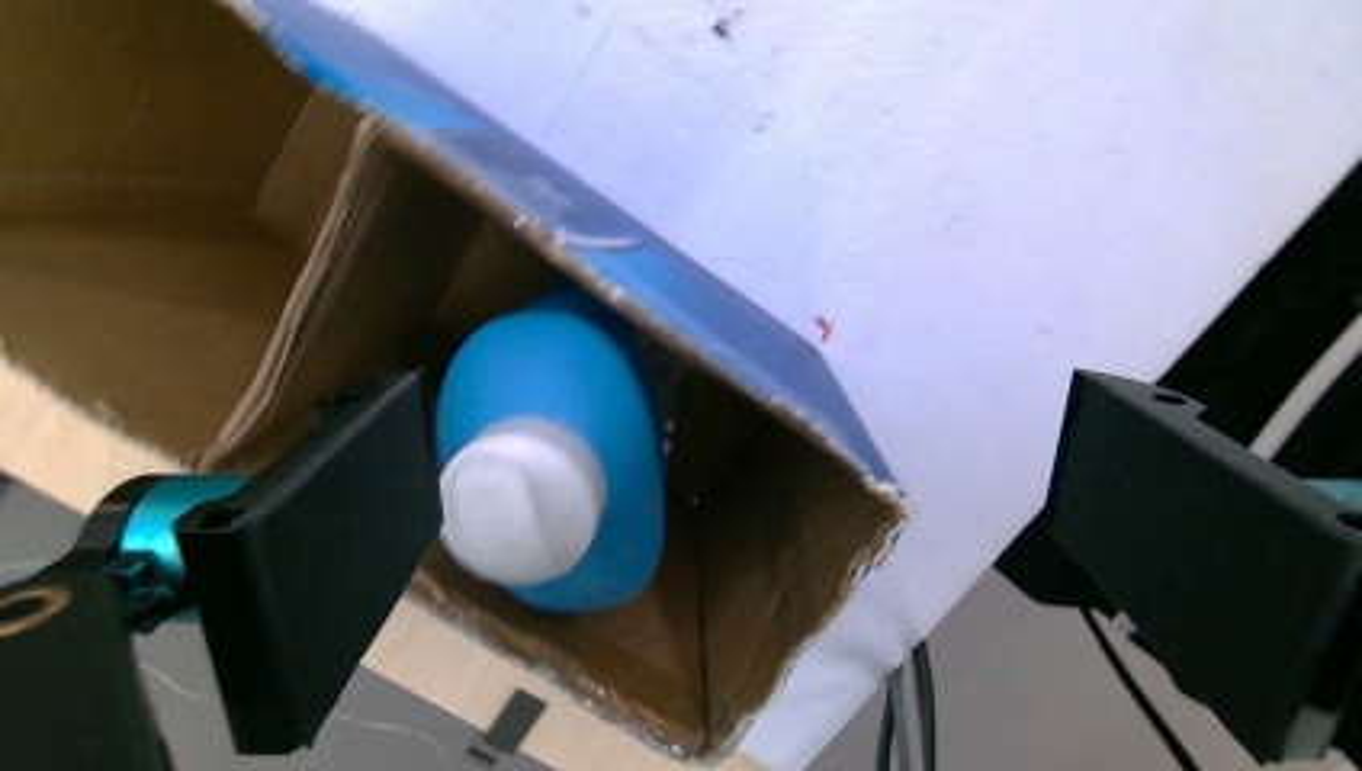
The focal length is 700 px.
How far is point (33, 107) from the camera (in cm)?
18.9
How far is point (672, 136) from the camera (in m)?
0.305
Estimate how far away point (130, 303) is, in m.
0.205
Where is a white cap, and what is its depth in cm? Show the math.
Location: (521, 480)
Edge pixels: (523, 419), (523, 583)
Size in pixels = 583 − 419 = 164 px
Physical size ≈ 3.2 cm
Distance from the camera = focal length × physical size / size in pixels = 700 × 3.2 / 164 = 13.7 cm
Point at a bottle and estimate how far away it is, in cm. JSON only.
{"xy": [547, 412], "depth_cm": 14.6}
